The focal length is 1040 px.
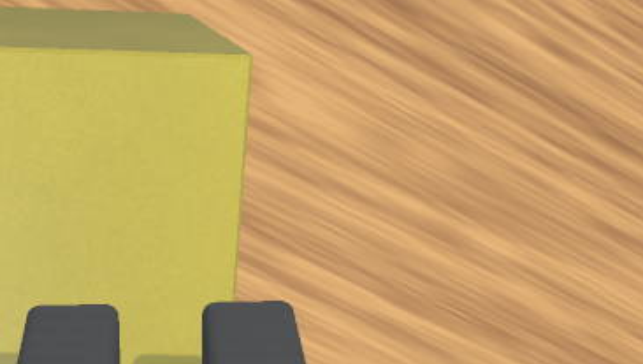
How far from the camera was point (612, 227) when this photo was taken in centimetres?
23.0

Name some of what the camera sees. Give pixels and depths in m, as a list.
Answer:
- cube (46, 192): 0.139 m

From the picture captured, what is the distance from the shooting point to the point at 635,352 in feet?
0.787

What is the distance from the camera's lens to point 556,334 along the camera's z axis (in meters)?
0.233

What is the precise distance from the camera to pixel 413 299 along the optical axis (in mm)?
220

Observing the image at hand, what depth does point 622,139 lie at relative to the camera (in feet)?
0.737
